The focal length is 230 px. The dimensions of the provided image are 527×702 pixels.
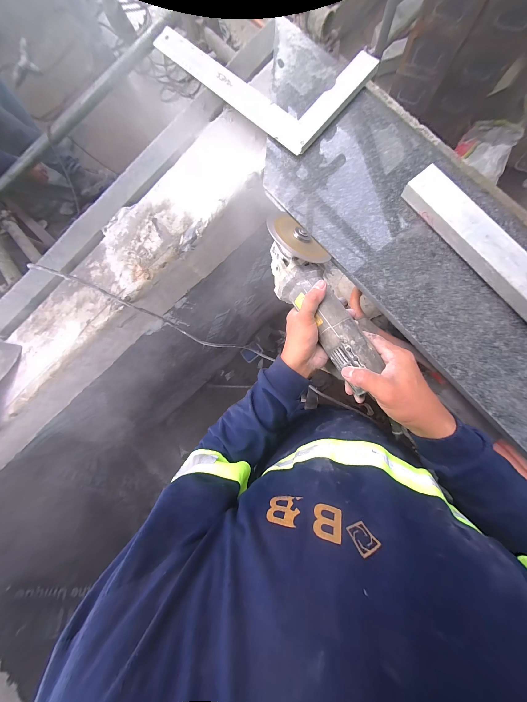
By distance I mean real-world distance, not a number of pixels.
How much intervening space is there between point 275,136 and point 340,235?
0.191 metres

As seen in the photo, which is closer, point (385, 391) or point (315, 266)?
point (385, 391)

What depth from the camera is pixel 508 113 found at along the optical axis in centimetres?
126.8

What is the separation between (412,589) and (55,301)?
634 millimetres

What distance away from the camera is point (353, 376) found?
284 mm

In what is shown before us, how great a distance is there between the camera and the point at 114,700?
0.376 ft

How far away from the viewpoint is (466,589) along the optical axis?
165 mm

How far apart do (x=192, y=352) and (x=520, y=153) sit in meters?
2.010

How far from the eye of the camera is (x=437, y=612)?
5.97 inches

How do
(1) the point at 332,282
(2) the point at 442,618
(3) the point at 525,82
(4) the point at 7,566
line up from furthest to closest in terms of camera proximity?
(3) the point at 525,82 > (4) the point at 7,566 > (1) the point at 332,282 > (2) the point at 442,618

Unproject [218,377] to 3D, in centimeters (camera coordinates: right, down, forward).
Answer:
(-28.2, 17.0, 142.5)

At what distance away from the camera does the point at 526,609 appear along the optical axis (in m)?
0.160

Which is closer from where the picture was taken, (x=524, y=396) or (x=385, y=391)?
(x=385, y=391)

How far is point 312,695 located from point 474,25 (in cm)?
188.8

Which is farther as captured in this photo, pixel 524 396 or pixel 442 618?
pixel 524 396

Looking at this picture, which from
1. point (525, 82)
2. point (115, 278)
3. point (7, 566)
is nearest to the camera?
point (115, 278)

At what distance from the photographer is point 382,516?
21.1 centimetres

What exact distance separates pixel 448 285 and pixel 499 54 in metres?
1.512

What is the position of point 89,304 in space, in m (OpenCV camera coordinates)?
(-0.327, -0.088, 0.425)

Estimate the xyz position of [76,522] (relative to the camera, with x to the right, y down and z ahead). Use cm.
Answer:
(-67.3, 61.5, 81.3)

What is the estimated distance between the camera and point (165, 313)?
21.08 inches

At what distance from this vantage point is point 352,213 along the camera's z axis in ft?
1.106

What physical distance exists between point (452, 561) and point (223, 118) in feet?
2.170
